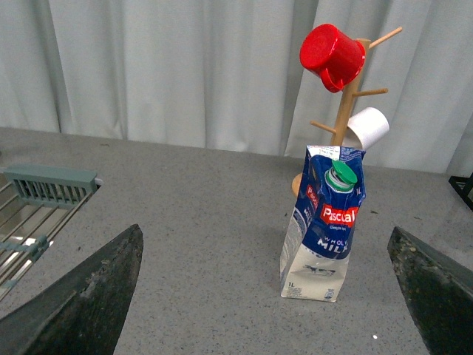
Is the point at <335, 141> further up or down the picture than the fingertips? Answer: up
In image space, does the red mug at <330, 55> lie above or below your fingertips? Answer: above
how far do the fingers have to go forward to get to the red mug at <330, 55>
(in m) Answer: 0.353 m
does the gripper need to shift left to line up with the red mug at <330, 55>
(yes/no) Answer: no
